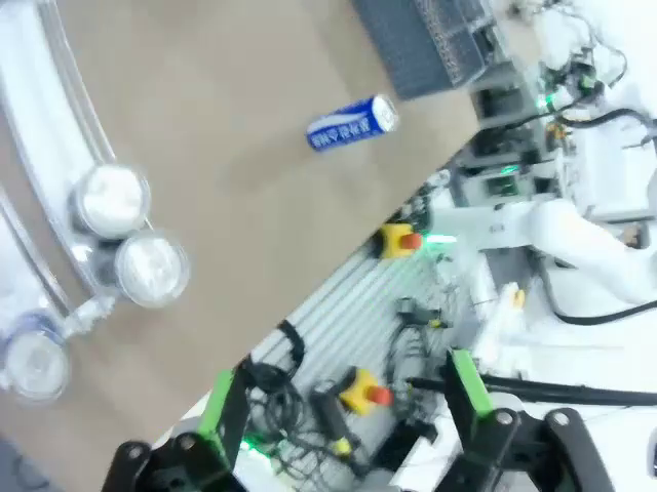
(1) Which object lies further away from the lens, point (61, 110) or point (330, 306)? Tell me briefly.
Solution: point (330, 306)
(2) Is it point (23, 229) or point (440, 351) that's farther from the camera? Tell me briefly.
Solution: The farther one is point (440, 351).
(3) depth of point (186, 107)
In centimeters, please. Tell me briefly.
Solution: Somewhere near 40.4 cm.
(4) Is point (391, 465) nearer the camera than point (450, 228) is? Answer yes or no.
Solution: yes
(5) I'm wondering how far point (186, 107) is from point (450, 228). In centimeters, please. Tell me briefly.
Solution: Approximately 72.5 cm.
